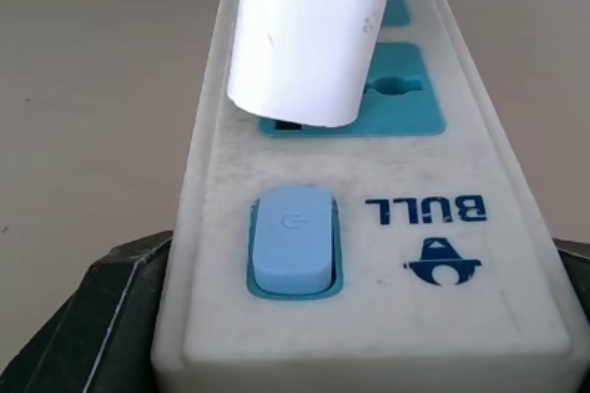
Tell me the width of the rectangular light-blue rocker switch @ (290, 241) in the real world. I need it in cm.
1.1 cm.
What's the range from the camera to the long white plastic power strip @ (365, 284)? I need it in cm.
7.6 cm.
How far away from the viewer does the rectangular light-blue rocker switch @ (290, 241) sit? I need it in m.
0.077 m.
